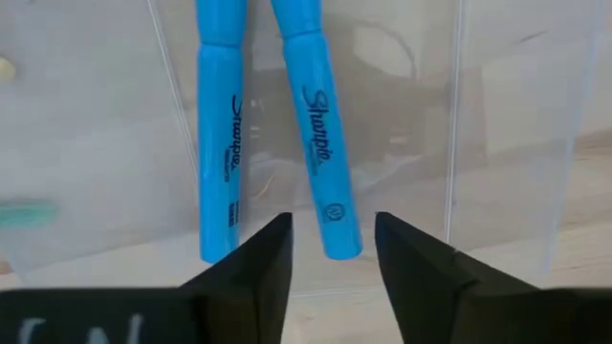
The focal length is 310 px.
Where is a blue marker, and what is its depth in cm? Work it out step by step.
Position in the image: (317, 139)
Endpoints: (301, 131), (340, 123)
Size in the image = √((340 − 301)² + (131 − 123)²) = 40 px
Actual size ≈ 1.5 cm
Depth = focal length × actual size ÷ size in the image = 310 × 1.5 ÷ 40 = 11.6 cm
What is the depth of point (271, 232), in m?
0.087
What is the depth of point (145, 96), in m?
0.133
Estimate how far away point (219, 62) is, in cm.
11.0
